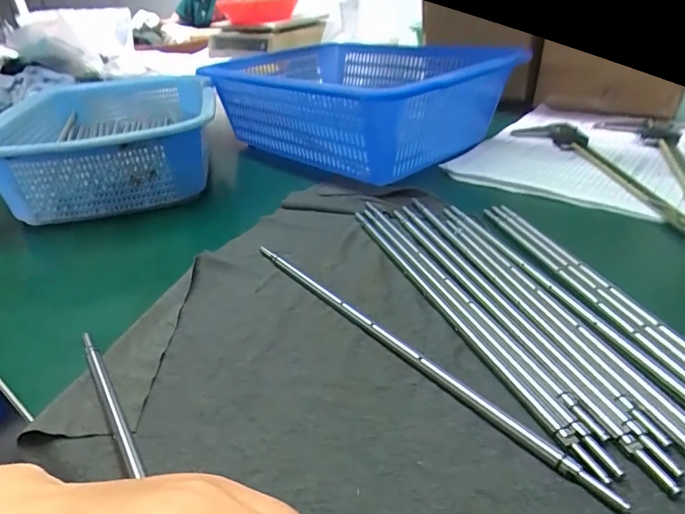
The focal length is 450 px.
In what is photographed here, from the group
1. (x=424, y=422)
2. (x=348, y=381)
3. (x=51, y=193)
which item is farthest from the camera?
(x=51, y=193)

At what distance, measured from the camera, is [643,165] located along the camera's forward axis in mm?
490

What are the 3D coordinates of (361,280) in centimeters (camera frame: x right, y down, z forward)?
(1.4, 1.8, 33.8)

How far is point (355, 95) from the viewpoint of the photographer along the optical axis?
395mm

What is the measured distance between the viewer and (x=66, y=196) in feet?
1.337

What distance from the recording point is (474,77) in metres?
0.442

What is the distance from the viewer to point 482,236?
1.189 ft

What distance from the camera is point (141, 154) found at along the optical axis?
0.399 meters

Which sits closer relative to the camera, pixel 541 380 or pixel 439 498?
pixel 439 498

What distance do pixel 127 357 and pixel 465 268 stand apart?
0.239 metres

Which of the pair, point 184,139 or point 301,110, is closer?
point 184,139

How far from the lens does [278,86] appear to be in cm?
47.8

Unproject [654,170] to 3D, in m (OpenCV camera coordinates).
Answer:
(0.312, -0.087, 0.471)

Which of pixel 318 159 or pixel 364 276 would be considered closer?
pixel 364 276

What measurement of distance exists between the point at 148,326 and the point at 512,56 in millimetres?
439

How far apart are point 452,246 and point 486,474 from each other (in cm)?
19.0

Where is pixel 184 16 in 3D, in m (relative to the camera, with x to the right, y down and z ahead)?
(-0.438, -0.663, 1.202)

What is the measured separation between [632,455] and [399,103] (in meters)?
0.301

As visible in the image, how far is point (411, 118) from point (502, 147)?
0.183m

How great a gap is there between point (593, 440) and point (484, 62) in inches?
14.08

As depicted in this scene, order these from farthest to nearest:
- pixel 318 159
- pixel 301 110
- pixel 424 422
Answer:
pixel 318 159
pixel 301 110
pixel 424 422

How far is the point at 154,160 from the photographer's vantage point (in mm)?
408

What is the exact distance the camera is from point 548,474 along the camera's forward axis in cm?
20.3
